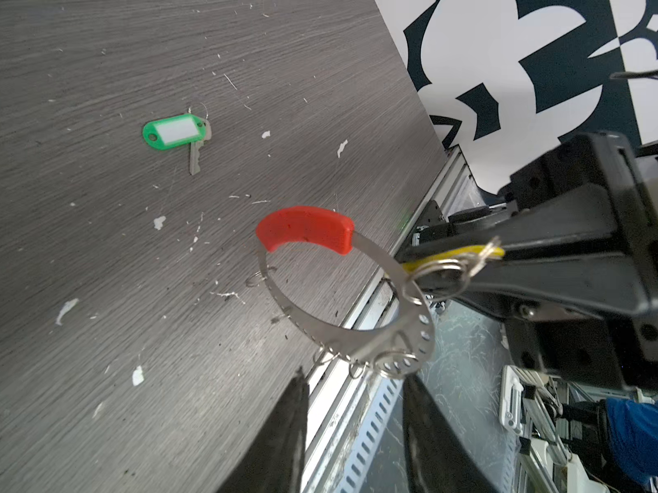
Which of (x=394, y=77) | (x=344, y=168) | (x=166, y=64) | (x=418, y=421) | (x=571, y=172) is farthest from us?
(x=394, y=77)

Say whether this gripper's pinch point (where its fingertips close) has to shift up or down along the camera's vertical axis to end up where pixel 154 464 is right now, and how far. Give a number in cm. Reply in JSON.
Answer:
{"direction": "down", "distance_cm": 9.4}

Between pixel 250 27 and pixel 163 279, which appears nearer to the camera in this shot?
pixel 163 279

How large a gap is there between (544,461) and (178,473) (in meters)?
0.739

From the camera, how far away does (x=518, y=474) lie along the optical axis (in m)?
0.528

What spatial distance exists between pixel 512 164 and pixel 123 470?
0.718 m

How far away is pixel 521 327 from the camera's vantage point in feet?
0.445

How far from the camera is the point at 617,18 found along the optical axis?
366 millimetres

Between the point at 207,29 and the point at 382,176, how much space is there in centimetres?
26.7

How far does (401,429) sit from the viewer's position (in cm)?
7.1

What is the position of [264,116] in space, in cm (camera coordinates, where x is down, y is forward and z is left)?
(-13.4, 30.5, 6.9)

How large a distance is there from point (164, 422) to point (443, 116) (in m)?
0.664

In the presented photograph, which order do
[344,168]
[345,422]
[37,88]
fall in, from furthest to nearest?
[344,168]
[345,422]
[37,88]

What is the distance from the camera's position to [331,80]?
0.382 m

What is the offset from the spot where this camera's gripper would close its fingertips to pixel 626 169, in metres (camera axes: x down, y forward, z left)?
(-0.076, 0.003, -0.111)

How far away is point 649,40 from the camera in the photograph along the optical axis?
35.9cm

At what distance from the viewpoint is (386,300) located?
0.380 metres

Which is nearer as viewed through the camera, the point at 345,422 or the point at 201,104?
the point at 201,104

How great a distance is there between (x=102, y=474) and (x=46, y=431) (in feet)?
0.136

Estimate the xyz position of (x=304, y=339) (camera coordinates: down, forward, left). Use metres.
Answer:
(0.090, 0.295, 0.024)

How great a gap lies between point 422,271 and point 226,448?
23.3cm

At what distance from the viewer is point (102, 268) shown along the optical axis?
0.683ft

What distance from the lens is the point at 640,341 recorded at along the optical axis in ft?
0.327

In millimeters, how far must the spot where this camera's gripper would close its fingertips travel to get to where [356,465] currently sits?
276

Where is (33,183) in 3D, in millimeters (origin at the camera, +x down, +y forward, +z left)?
(-39, 194, 187)

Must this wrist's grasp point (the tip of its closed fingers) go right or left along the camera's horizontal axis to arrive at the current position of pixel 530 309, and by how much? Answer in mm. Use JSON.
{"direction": "right", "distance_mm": 87}

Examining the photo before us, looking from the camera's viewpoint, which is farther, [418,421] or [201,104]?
[201,104]
